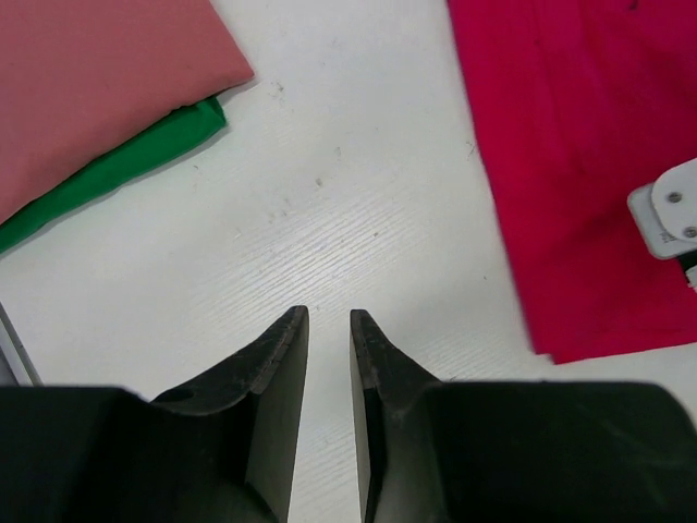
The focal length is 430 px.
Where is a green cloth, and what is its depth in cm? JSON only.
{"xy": [190, 125], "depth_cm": 33.1}
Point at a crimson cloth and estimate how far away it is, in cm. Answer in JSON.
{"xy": [582, 86], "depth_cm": 33.6}
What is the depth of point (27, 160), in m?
0.304
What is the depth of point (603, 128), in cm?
33.4
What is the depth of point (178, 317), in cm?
34.3
